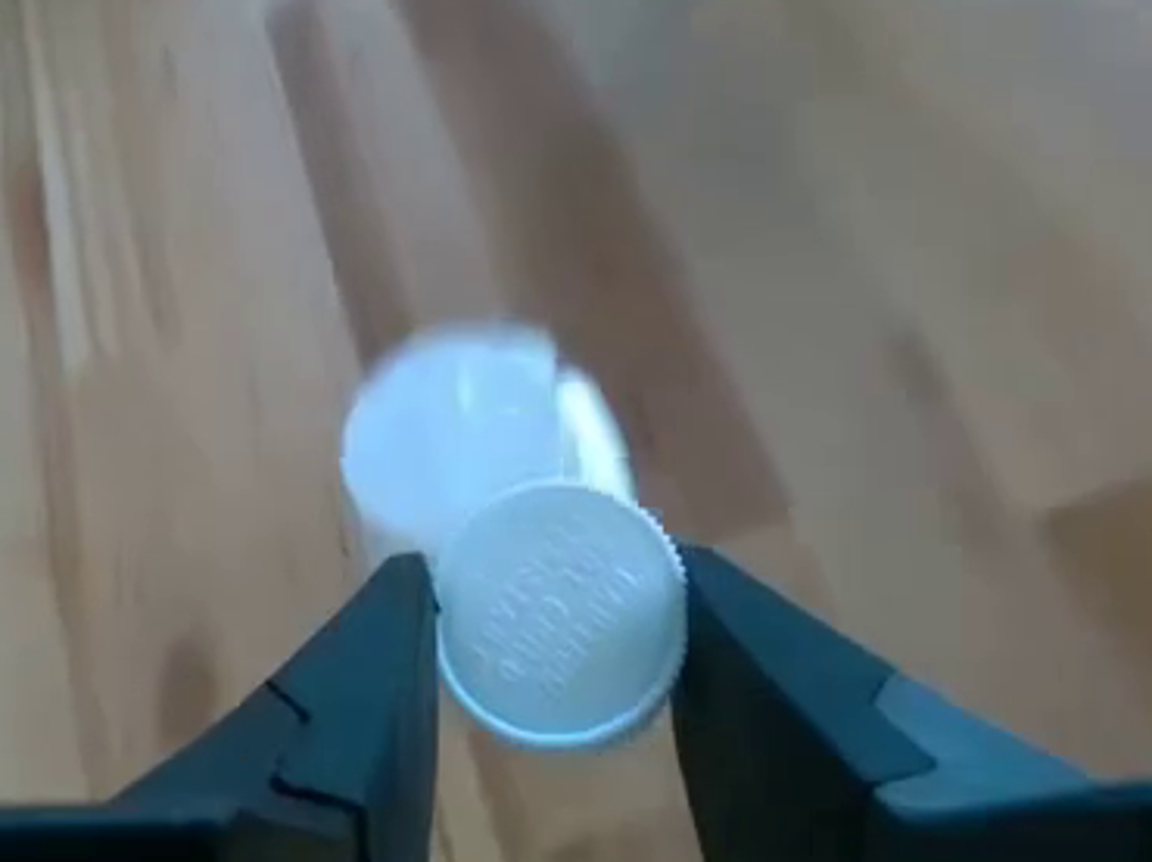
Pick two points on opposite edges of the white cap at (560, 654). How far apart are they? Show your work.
True span ≈ 2.5 cm
Opposite edges: (560, 483), (560, 748)
Span in pixels = 748 − 483 = 265 px
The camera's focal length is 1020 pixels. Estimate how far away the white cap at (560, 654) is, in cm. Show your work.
Depth = focal length × true span ÷ span in pixels = 1020 × 2.5 ÷ 265 = 9.6 cm
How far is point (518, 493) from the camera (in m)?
0.098
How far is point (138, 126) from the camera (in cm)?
33.6
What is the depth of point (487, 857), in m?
0.217
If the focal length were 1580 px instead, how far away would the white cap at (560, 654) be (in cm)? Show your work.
Depth = focal length × true span ÷ span in pixels = 1580 × 2.5 ÷ 265 = 14.9 cm
